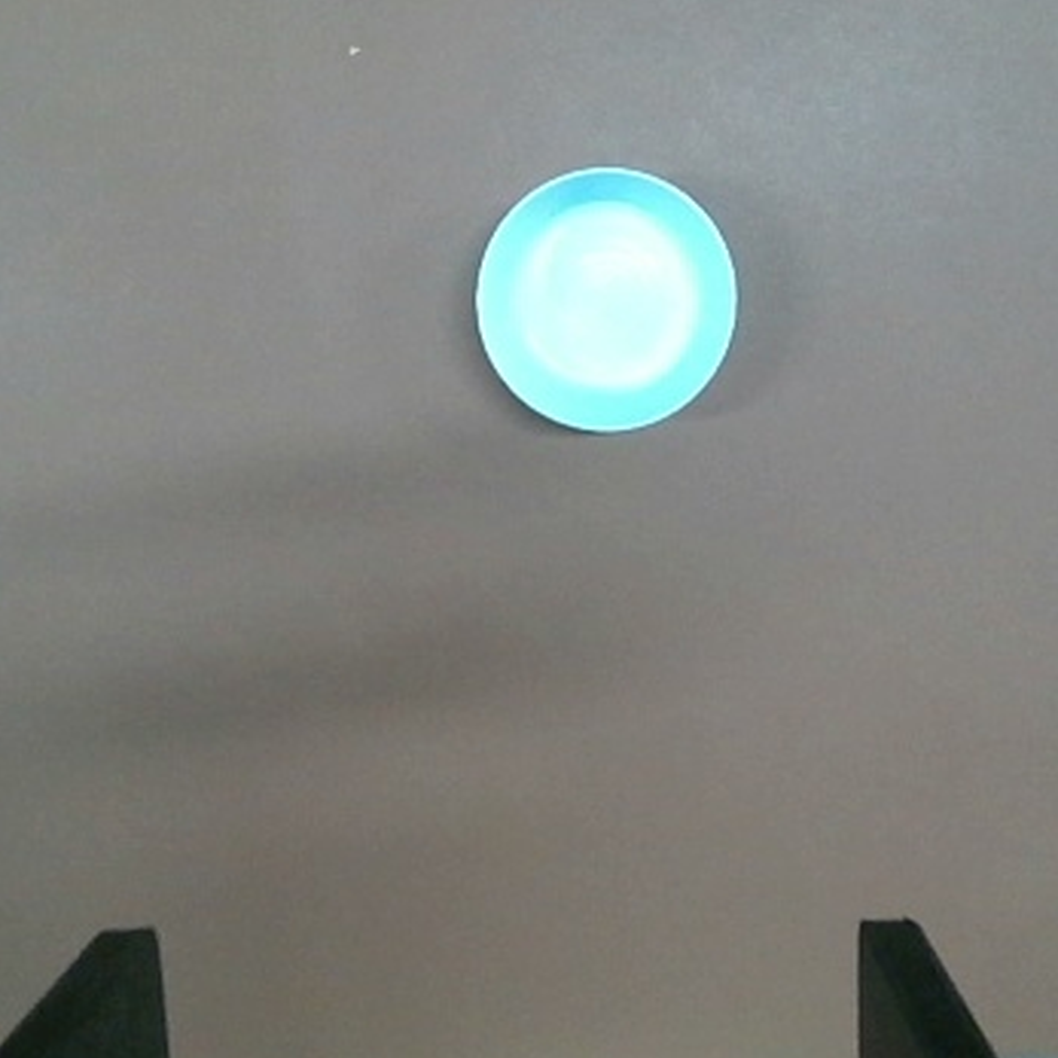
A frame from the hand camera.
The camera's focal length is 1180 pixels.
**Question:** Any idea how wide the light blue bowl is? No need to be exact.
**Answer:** 5 in

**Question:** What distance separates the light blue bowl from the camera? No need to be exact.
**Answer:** 23 in

